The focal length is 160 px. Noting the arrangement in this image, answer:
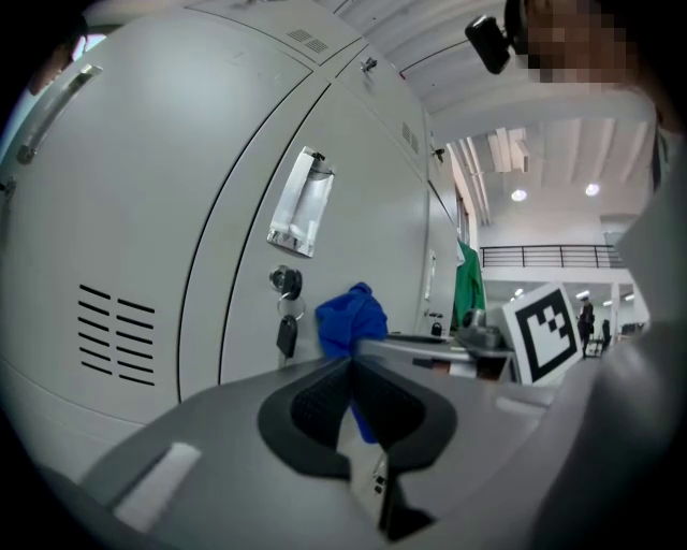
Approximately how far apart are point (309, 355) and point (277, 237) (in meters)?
0.110

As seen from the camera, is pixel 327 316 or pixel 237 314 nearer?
pixel 237 314

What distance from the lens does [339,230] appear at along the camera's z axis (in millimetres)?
166

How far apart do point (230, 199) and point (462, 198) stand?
19.540 feet

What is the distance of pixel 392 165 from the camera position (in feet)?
0.772

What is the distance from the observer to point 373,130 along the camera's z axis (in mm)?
205

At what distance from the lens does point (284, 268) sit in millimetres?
129

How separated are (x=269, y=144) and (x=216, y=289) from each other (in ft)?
0.426

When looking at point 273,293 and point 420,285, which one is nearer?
point 273,293

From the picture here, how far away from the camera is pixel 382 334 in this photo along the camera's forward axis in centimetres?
15.7

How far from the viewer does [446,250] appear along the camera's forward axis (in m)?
0.407

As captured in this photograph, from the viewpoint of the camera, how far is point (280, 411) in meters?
0.042

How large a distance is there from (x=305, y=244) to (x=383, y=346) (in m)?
0.110

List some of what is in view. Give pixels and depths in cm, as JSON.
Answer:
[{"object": "green garment", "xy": [468, 285], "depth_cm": 105.2}]

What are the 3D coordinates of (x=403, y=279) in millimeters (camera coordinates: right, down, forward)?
(92, 7, 250)

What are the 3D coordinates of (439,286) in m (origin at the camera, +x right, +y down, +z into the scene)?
(0.231, 0.027, 0.367)

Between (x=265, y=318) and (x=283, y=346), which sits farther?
(x=265, y=318)

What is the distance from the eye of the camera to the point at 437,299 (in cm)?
35.8
